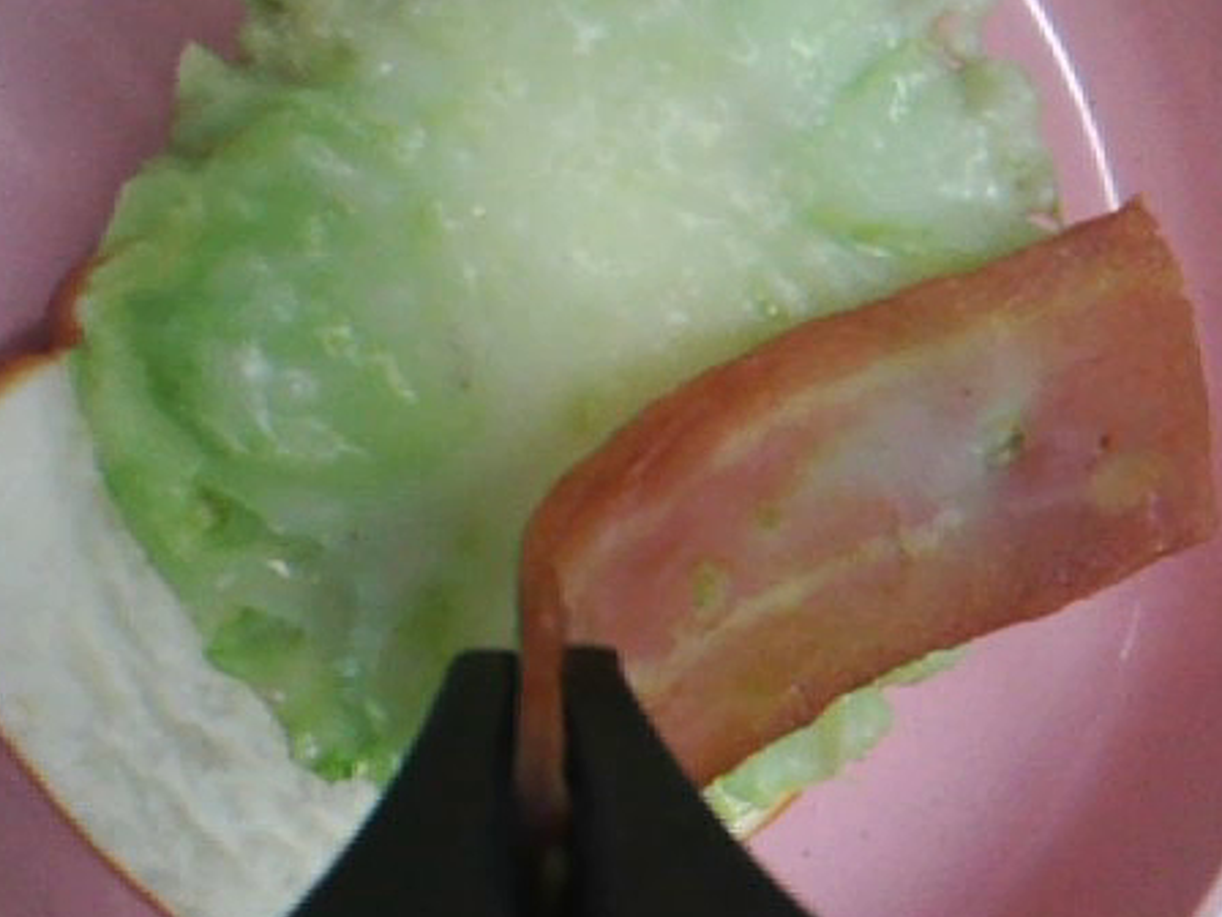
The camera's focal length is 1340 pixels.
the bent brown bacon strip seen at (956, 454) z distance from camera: 15.3 cm
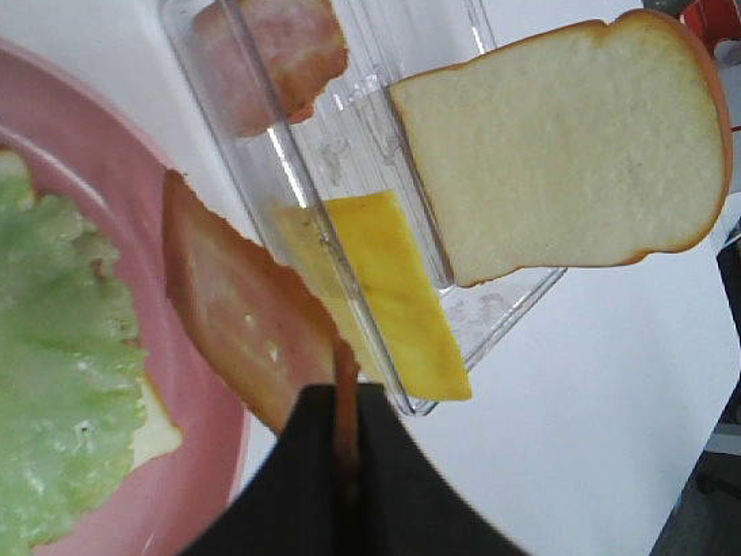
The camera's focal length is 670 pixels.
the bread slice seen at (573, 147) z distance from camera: 28.0 cm
